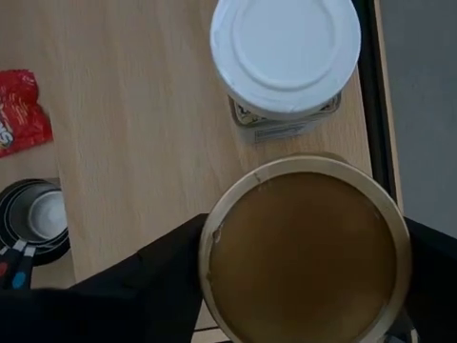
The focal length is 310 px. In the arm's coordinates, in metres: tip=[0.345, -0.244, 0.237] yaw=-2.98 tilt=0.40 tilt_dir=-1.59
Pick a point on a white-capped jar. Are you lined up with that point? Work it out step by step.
White-capped jar: at (286, 52)
Going straight down, the gripper lands at: (300, 225)
Error right in the image ≈ -0.008 m
Error up in the image ≈ 0.052 m
Image right, in the arm's axes = (cos(yaw), sin(yaw)) = (cos(-2.98), sin(-2.98)) = (-0.987, -0.161)
Image up, in the arm's axes = (-sin(yaw), cos(yaw)) = (0.161, -0.987)
Move = error right × image right + error up × image up = -0.008 × (-0.987, -0.161) + 0.052 × (0.161, -0.987) = (0.016, -0.050) m
New position = tip + move = (0.345, -0.244) + (0.016, -0.050) = (0.361, -0.294) m
Distance to move = √(0.016² + (-0.050)²) = 0.052 m
Lined up (within 0.02 m)? 0.052 ≥ 0.02, so no
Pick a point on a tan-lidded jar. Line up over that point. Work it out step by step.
Tan-lidded jar: at (306, 252)
Going straight down, the gripper lands at: (300, 225)
Error right in the image ≈ -0.003 m
Error up in the image ≈ -0.005 m
Image right, in the arm's axes = (cos(yaw), sin(yaw)) = (cos(-2.98), sin(-2.98)) = (-0.987, -0.161)
Image up, in the arm's axes = (-sin(yaw), cos(yaw)) = (0.161, -0.987)
Move = error right × image right + error up × image up = -0.003 × (-0.987, -0.161) + (-0.005) × (0.161, -0.987) = (0.002, 0.005) m
New position = tip + move = (0.345, -0.244) + (0.002, 0.005) = (0.347, -0.239) m
Distance to move = √(0.002² + 0.005²) = 0.005 m
Lined up before moving (within 0.02 m)? 0.005 < 0.02, so yes
